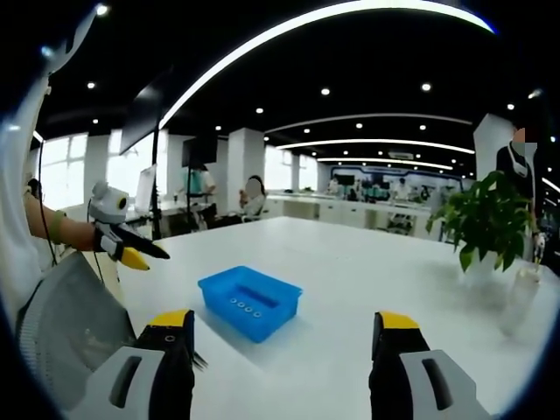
estimated depth of point column 395, row 148: 4.42 metres
point column 172, row 151 to point column 384, row 181 straight line: 5.94 metres
estimated depth of point column 231, row 136: 4.25 metres
more remote of point column 425, row 174 and point column 384, row 181: point column 384, row 181
